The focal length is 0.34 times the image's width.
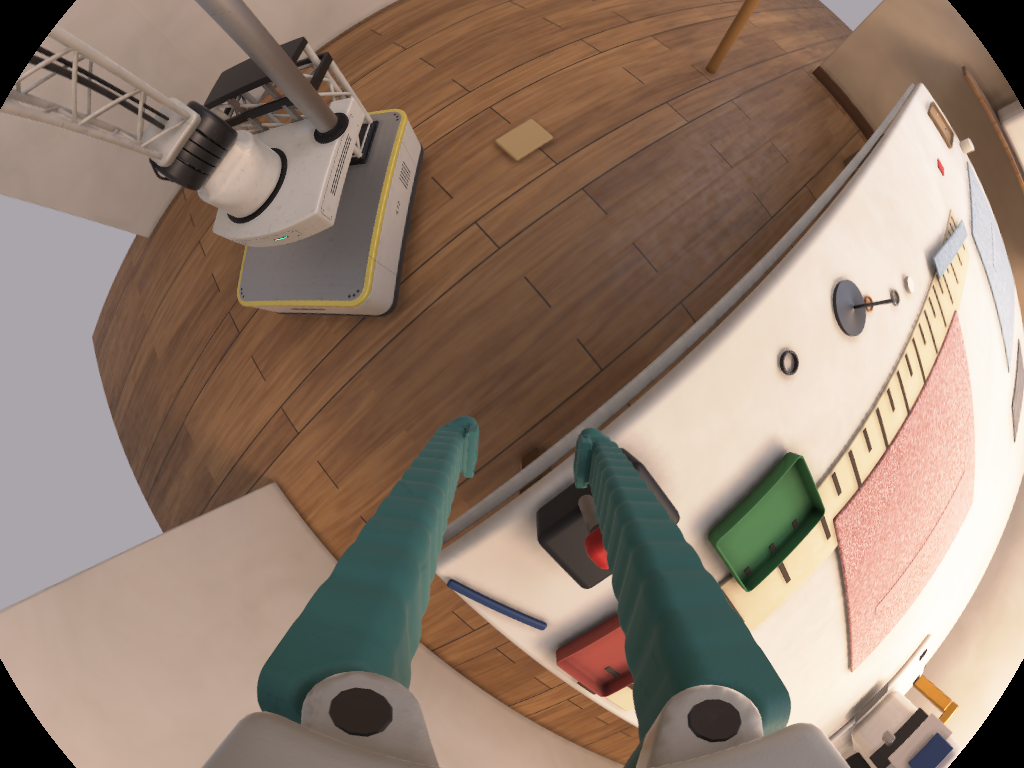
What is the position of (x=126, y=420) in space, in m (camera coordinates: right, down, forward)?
(-2.425, 0.230, 1.222)

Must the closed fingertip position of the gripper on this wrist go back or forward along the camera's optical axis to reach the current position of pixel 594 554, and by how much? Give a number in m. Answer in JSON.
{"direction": "back", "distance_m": 0.085}

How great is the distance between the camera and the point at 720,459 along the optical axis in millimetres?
383

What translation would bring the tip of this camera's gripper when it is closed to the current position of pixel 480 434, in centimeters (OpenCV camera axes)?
(-11.5, 10.6, 82.5)

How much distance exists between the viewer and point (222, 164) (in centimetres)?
43.8

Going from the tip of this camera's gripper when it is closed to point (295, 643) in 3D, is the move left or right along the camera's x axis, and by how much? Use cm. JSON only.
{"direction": "left", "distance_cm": 5.3}

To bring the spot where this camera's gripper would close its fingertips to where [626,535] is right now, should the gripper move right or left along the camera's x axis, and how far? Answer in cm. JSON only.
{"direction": "right", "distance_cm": 3.0}

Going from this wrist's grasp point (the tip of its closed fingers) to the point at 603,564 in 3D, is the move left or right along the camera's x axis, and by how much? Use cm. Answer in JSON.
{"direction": "right", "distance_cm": 5.0}

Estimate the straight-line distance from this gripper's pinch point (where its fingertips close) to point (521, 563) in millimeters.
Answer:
196

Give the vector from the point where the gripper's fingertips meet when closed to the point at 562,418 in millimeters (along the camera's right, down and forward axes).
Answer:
(149, 53, 812)

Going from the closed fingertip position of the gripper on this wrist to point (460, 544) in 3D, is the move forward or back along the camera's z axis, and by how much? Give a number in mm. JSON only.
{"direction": "forward", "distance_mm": 116}

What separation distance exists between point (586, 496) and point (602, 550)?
0.10m

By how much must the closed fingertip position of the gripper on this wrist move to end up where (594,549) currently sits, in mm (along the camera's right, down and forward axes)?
(43, 54, -84)

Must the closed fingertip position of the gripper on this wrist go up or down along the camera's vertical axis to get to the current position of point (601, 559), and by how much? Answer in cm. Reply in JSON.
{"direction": "down", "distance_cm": 6.1}

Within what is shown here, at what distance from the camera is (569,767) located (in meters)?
0.98

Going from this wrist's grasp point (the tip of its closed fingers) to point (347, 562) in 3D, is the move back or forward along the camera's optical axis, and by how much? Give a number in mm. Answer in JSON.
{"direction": "back", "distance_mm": 221}

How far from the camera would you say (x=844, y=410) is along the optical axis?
0.37 meters

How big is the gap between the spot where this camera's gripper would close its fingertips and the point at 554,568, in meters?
0.21
